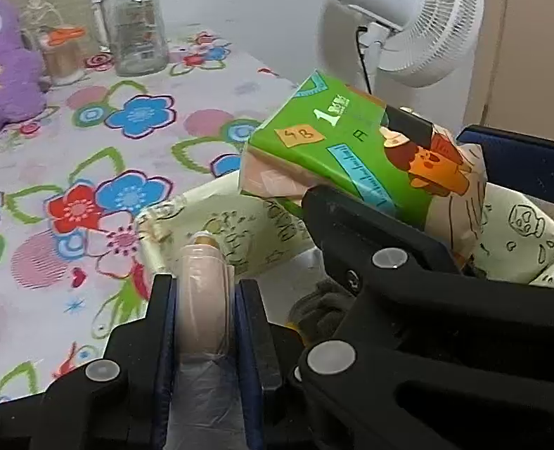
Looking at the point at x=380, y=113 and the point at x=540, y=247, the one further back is the point at x=540, y=247.
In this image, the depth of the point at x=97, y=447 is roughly 0.067 m.
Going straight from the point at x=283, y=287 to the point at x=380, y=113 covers 0.169 m.
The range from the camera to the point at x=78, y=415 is 0.065 m.
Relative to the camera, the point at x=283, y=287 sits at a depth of 0.283 m.
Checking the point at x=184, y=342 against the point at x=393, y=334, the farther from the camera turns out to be the point at x=184, y=342.
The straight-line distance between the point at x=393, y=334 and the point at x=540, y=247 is 0.194 m.
